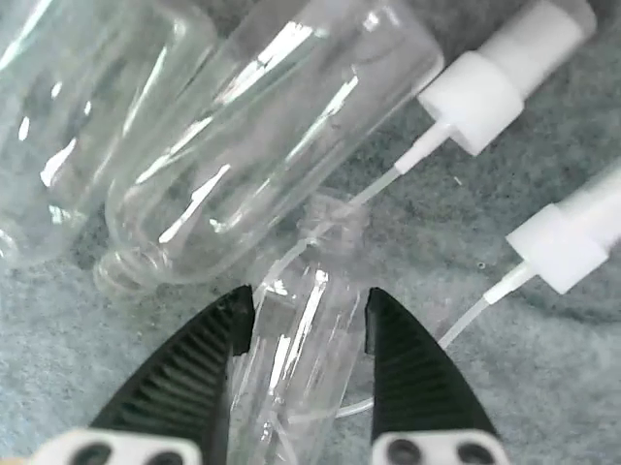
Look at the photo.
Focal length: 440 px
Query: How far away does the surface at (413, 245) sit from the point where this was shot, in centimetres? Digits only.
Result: 14.7
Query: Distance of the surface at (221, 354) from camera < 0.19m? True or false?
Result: true
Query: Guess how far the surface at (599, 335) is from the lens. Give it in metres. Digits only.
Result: 0.150
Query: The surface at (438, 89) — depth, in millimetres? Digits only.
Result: 122
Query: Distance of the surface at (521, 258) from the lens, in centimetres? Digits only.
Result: 14.6
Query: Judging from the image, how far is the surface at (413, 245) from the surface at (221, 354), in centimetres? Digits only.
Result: 7.4
